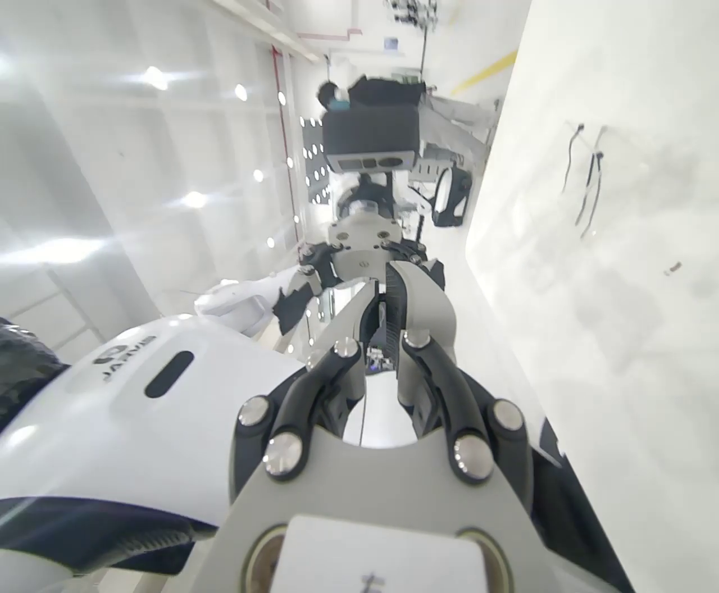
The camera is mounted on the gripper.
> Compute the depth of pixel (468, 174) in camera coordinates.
~2.78 meters
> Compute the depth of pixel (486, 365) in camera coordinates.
~2.08 meters
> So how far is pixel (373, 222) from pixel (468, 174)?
~2.93 meters
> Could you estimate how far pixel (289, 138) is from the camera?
~6.30 meters
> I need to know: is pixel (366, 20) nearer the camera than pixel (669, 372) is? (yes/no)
No
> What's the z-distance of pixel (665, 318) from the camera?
~0.18 meters
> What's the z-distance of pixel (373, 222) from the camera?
~0.25 meters
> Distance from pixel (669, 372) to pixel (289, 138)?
~7.53 meters
